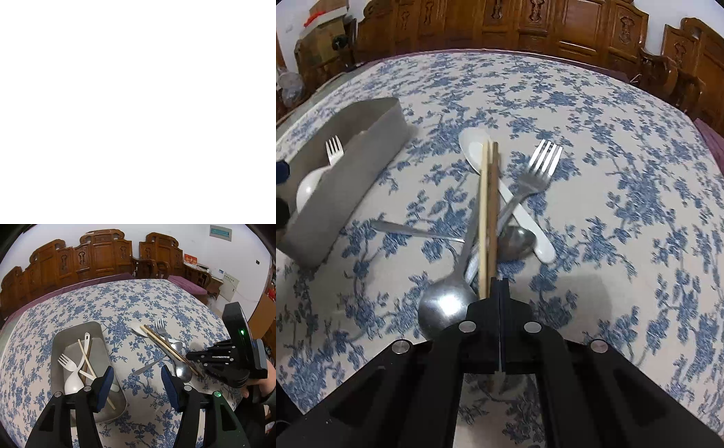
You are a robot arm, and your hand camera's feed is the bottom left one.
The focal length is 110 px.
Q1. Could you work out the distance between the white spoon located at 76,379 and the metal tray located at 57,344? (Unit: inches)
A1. 4.0 inches

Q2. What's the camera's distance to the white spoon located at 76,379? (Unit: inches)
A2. 6.5 inches

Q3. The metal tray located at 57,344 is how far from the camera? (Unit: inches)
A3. 7.8 inches

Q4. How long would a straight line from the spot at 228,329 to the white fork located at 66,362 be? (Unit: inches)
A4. 11.6 inches

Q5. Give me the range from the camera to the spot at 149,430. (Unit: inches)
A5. 5.4 inches

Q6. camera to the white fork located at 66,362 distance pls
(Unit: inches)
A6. 7.7 inches

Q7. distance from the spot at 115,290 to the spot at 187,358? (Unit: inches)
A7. 17.5 inches

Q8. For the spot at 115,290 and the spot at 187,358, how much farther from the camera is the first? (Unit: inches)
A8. 10.0 inches

